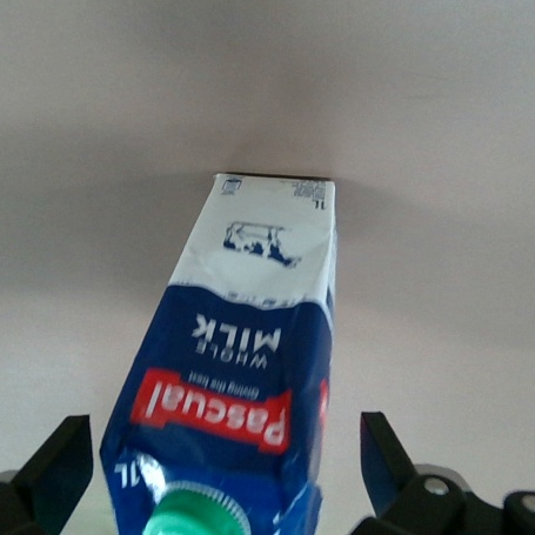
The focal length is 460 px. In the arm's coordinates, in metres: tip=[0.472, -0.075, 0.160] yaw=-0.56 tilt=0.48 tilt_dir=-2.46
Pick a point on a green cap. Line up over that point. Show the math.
Green cap: pixel (185, 512)
Going straight down, the gripper lands at: (226, 420)
Offset right in the picture ≈ -0.008 m
Offset up in the picture ≈ -0.008 m
Picture right, in the arm's axes = (cos(yaw), sin(yaw)) = (cos(-0.56), sin(-0.56)) = (0.847, -0.531)
Picture up, in the arm's axes = (-sin(yaw), cos(yaw)) = (0.531, 0.847)
Move = offset right · picture right + offset up · picture up = -0.008 · (0.847, -0.531) + (-0.008) · (0.531, 0.847) = (-0.011, -0.003) m
New position = tip + move = (0.472, -0.075) + (-0.011, -0.003) = (0.461, -0.078) m
Length of the move = √((-0.011)² + (-0.003)²) = 0.011 m
Lined up before the move (within 0.02 m)? 0.011 < 0.02, so yes
